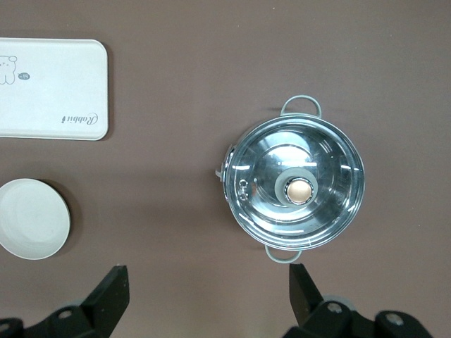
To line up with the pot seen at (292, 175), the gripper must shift right.
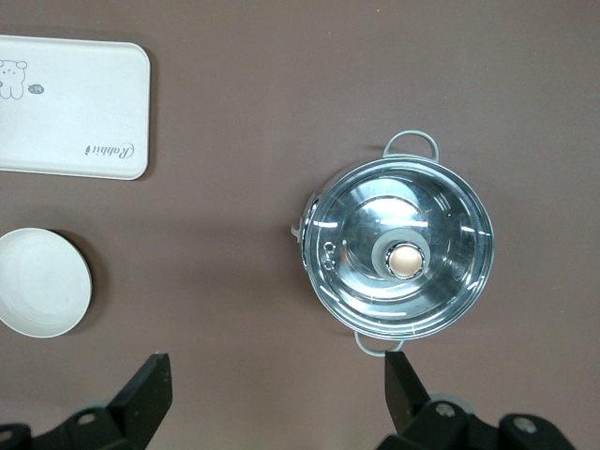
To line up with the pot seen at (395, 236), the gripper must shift right.
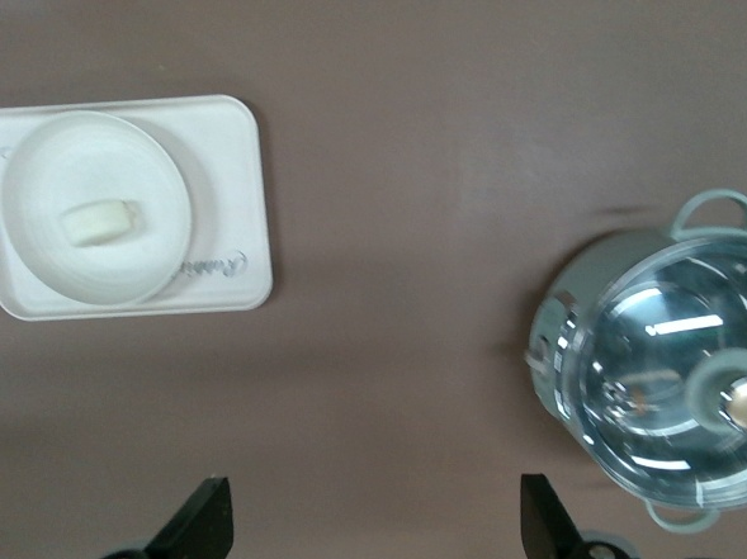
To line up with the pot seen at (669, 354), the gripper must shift right.
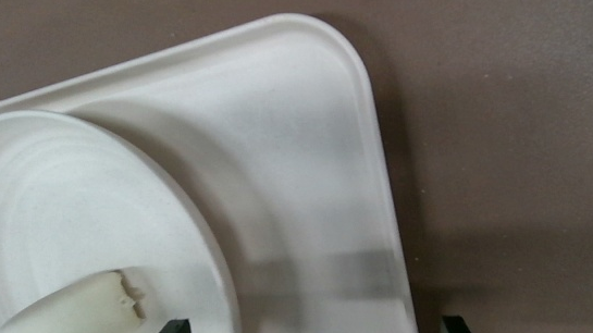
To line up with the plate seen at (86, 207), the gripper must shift left.
